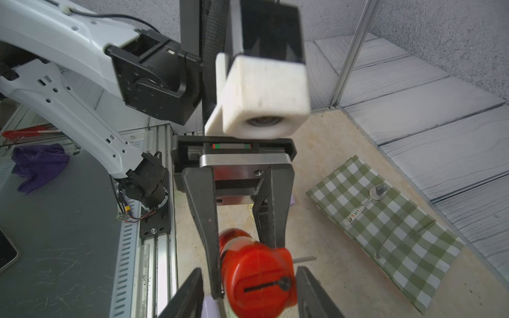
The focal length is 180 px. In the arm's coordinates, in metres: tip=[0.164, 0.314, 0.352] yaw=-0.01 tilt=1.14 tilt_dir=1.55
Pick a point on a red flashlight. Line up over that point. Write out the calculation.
Red flashlight: pixel (258, 288)
Spot straight below the gripper: (252, 271)
Gap right in the image ~ 0.003 m
Gap up in the image ~ -0.007 m
Image right, in the arm's axes = (cos(yaw), sin(yaw)) = (cos(-0.01), sin(-0.01)) = (1.000, -0.010)
Image up, in the arm's axes = (-sin(yaw), cos(yaw)) = (0.010, 1.000)
Move = gap right * image right + gap up * image up = 0.003 * (1.000, -0.010) + (-0.007) * (0.010, 1.000) = (0.003, -0.007) m
Target = tip + move = (0.164, 0.314) + (0.003, -0.007) = (0.167, 0.307) m
Distance to move = sqrt(0.003**2 + (-0.007)**2) = 0.008 m
Lined up before the move (within 0.02 m)? 0.008 < 0.02, so yes
